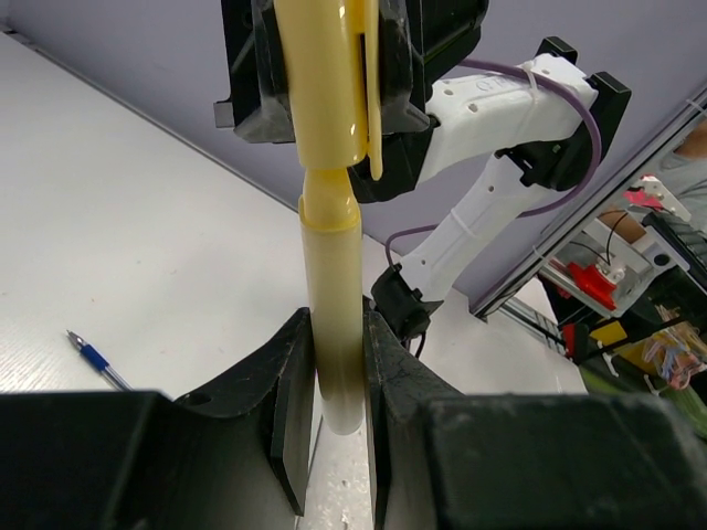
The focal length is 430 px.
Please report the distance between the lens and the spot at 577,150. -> 40.4 cm.
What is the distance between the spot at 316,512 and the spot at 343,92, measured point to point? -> 8.8 cm.
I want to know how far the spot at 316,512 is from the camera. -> 9.4 cm.
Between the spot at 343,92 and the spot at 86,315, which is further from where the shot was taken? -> The spot at 86,315.
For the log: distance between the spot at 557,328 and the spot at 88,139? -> 108.5 cm.
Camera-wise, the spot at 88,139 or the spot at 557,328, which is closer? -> The spot at 88,139.
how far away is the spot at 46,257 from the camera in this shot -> 46.1 cm.
